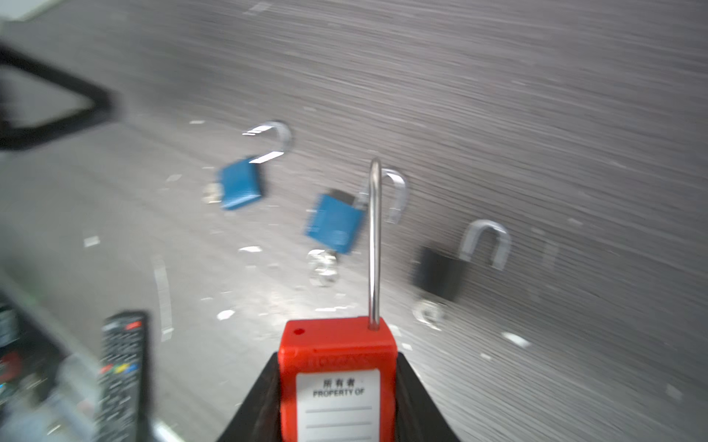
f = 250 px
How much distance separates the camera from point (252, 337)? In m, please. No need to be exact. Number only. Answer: 0.22
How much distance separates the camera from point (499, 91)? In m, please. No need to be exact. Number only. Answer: 0.18
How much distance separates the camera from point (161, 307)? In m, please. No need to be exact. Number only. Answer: 0.25
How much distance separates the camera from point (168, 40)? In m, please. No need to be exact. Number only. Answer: 0.26
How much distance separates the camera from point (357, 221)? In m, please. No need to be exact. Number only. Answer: 0.19
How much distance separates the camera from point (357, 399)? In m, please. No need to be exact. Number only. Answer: 0.08
